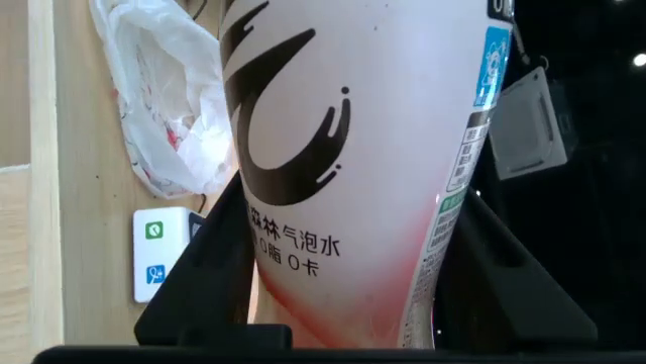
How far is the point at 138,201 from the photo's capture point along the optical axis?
1.171 ft

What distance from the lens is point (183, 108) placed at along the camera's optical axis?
0.57m

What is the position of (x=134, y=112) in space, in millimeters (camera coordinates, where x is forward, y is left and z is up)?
(318, 181, 67)

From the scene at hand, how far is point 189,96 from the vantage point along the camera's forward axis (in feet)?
1.94

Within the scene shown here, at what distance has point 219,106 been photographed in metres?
0.60

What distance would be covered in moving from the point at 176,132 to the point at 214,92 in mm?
106

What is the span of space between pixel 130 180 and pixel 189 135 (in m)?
0.23

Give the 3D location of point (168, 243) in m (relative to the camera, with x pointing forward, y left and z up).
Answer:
(0.308, 0.144, -0.057)

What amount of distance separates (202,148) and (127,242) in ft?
0.89

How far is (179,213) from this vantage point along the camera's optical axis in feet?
1.06

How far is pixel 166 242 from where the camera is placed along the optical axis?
12.14 inches

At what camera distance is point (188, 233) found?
32.8 centimetres

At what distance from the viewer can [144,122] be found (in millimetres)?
333
